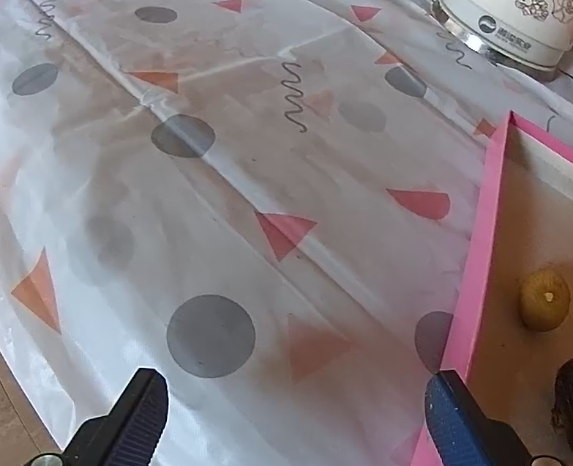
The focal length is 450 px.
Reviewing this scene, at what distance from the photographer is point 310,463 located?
0.14 m

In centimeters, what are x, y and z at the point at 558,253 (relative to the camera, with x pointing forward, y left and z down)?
(22.7, -15.8, 1.1)

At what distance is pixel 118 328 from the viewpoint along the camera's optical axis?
0.15m

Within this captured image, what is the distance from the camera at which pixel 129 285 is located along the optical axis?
16.2 centimetres

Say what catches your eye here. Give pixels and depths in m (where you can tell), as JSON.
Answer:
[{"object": "pink-rimmed tray", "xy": [471, 258]}, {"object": "greenish-brown fruit", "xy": [544, 300], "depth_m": 0.176}]

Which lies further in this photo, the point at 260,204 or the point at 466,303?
the point at 260,204

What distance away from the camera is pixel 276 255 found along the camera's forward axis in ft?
0.60

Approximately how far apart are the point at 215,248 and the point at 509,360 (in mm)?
135

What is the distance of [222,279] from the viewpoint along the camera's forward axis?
16.9 centimetres

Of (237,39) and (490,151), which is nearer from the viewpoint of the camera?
(490,151)

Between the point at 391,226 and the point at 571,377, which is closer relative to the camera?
the point at 571,377

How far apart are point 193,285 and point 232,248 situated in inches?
0.91

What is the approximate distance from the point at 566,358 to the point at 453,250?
3.15 inches

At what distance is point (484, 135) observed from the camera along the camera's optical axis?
0.945 feet

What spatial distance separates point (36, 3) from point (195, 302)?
0.918 feet

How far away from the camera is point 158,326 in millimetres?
154

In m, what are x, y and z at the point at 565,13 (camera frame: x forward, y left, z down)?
(0.332, -0.264, -0.214)

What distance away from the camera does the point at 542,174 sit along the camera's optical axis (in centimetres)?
26.9
